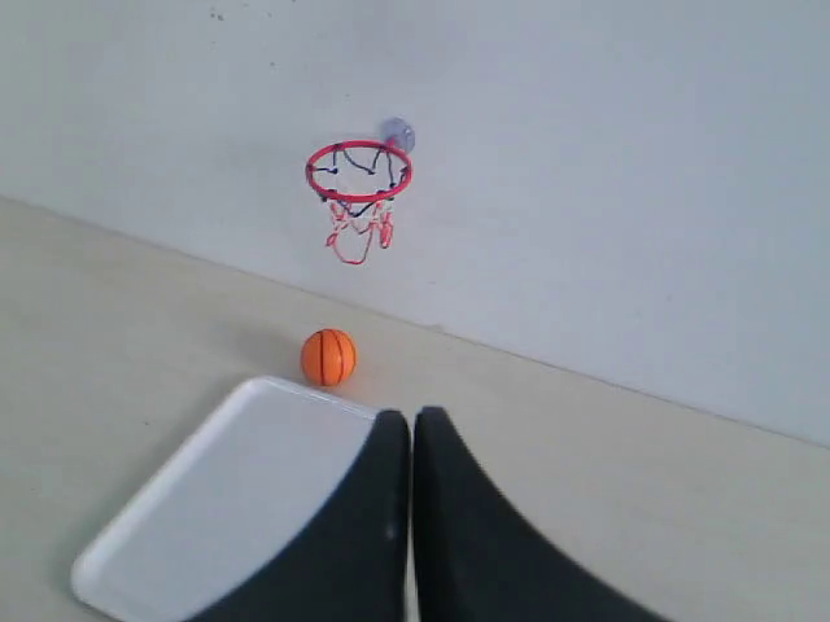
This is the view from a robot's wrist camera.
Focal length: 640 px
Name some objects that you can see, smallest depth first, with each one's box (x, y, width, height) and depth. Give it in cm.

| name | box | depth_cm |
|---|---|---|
| white plastic tray | [71, 377, 305, 245] | 59.4 |
| orange mini basketball | [301, 329, 56, 57] | 65.8 |
| red basketball hoop | [305, 119, 109, 147] | 68.1 |

